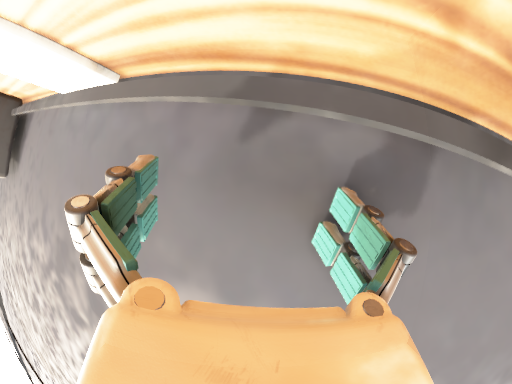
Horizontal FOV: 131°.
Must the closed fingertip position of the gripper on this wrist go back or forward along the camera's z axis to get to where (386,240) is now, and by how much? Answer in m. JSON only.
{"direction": "back", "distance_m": 0.054}

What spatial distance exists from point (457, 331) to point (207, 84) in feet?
0.99

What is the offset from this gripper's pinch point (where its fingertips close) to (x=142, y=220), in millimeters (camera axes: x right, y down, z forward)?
(-59, 9, -31)

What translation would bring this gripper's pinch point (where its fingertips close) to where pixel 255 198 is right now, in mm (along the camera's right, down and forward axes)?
(6, -2, 35)

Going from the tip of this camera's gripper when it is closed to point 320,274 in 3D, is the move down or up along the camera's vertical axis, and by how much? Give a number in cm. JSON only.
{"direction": "down", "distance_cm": 5.8}

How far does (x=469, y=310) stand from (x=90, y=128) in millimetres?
513

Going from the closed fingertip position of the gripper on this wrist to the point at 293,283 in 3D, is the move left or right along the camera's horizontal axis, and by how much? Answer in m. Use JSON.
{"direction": "right", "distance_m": 0.038}

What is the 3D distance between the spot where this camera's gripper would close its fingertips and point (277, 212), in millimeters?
39

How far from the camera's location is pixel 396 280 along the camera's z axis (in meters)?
0.07

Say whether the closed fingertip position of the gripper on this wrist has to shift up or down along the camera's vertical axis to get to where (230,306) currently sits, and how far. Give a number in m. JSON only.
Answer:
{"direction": "down", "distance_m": 0.022}

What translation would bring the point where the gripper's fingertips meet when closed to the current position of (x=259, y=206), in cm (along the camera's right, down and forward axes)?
(1.0, 0.4, 3.4)

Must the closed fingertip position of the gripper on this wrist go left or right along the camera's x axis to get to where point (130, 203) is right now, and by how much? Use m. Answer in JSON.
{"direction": "left", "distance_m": 0.054}

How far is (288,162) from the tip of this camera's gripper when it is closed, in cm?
5.4

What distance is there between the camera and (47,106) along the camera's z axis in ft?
0.70

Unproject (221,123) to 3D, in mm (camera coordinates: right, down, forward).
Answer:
(-31, -62, 196)

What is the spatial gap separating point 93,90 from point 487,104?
1.163ft

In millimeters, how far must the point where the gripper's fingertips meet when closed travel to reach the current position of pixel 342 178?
78

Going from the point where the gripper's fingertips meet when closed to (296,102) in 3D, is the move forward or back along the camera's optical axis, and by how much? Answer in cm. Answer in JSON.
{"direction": "back", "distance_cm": 3.7}

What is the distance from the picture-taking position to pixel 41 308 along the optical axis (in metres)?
0.34

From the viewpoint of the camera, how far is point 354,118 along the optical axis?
0.347 feet
